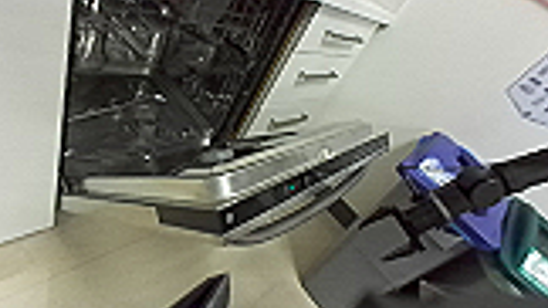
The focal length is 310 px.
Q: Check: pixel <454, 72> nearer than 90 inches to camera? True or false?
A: true
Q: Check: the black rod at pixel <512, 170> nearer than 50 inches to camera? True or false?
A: true
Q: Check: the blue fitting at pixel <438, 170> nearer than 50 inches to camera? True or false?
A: true
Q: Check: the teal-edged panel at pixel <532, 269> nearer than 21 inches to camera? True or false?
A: false
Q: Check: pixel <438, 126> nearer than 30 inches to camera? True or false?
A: false
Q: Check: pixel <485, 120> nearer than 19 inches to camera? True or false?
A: false
